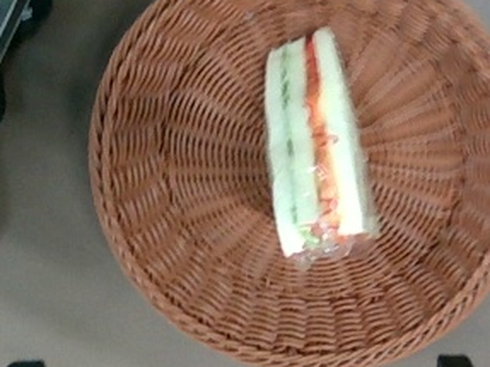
Operator: Determine the physical width of the sandwich seen at (x=320, y=164). (Unit: mm) Digits only.
Robot: 56
Operator: Please report the distance between the lens and the sandwich seen at (x=320, y=164). (Unit: mm) Digits only.
Robot: 385
Operator: what is distance between the sandwich seen at (x=320, y=164) and the basket seen at (x=168, y=241)
(Unit: mm) Digits only.
Robot: 164
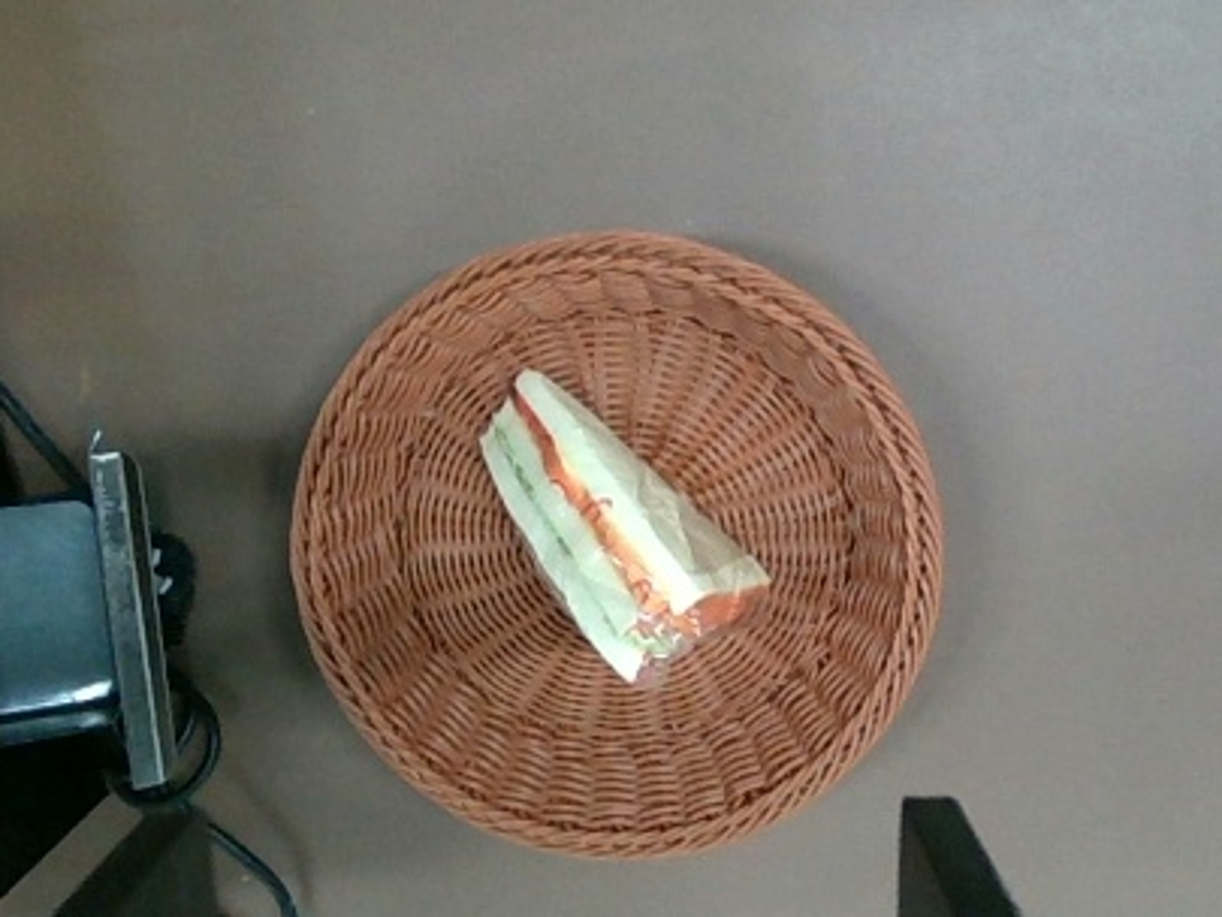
Operator: Determine the physical width of the basket seen at (x=375, y=595). (Unit: mm) Digits only.
Robot: 291
Operator: Please report the distance between the lens and the sandwich seen at (x=623, y=520). (Unit: mm) Digits only.
Robot: 478
Operator: what is distance between the sandwich seen at (x=623, y=520) and the basket seen at (x=375, y=595)
(Unit: mm) Digits only.
Robot: 153
